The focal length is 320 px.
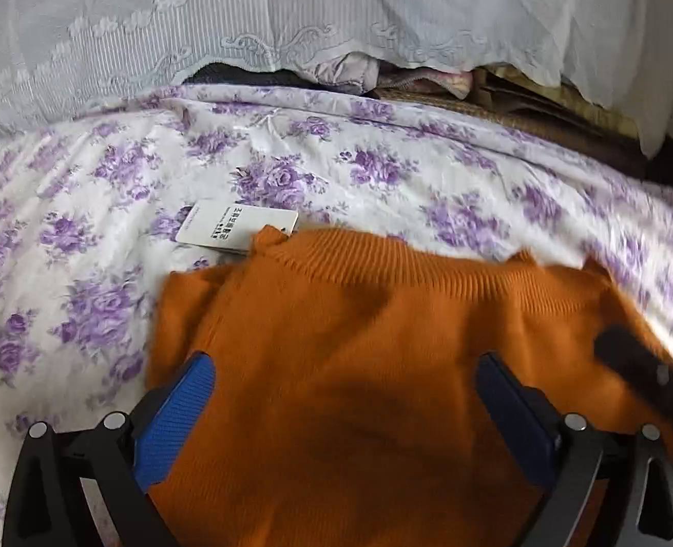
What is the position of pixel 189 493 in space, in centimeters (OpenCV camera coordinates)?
(-5.8, 8.7, 9.2)

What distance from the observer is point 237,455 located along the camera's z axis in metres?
0.11

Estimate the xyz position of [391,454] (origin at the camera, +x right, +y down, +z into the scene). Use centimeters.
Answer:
(2.2, 7.4, 11.2)

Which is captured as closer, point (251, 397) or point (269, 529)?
point (269, 529)

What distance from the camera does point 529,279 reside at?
17.7 cm

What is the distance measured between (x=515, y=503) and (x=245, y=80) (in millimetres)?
544

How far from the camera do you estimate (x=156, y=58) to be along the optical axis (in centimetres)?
35.0

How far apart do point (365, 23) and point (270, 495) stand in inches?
19.82

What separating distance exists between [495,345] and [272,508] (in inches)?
5.09

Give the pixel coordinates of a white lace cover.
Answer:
(296, 6)

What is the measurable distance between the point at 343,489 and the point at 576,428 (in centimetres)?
8.5

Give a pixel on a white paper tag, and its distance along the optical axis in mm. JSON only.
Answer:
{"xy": [237, 227], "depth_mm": 217}

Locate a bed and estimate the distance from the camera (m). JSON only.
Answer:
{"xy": [91, 217], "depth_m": 0.201}

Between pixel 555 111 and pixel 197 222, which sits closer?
pixel 197 222

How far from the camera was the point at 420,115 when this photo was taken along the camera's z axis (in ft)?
0.94

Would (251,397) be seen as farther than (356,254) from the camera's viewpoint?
No

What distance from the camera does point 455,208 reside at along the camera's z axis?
25.0 cm

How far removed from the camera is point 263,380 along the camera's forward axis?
0.13 meters

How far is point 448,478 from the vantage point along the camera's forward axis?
0.10 m

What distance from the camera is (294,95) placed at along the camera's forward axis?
30.2 centimetres
